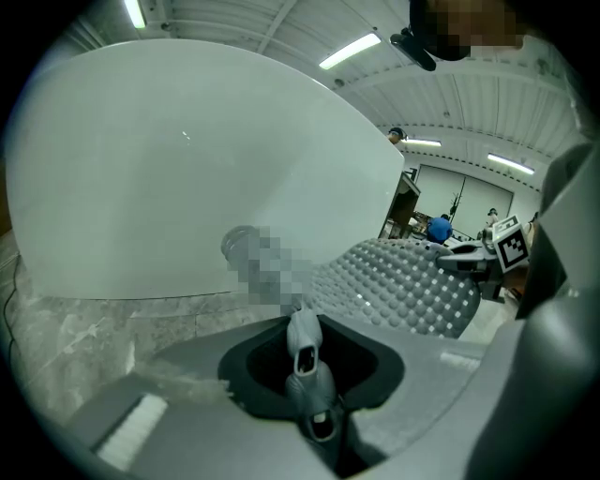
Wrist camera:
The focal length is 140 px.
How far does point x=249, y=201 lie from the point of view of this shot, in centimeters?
27.7 cm
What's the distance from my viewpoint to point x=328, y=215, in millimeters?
415 mm
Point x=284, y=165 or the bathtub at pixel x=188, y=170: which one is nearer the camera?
the bathtub at pixel x=188, y=170
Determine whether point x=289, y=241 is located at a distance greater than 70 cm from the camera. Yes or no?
no
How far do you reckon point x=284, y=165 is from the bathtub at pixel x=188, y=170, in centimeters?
18.5 cm
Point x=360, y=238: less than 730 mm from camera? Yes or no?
yes
